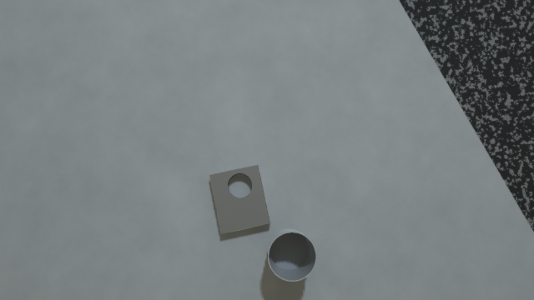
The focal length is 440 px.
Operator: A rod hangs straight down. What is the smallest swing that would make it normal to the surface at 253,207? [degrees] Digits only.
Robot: 0
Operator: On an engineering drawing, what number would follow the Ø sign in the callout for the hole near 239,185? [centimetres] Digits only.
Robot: 2.6
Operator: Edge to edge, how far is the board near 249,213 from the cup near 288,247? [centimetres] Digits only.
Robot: 1.2
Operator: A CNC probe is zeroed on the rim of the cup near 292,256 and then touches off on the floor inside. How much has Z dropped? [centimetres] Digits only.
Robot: 5.7
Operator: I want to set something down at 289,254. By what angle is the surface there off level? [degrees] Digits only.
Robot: 0
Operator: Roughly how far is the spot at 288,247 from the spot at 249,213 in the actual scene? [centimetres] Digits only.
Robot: 5.6
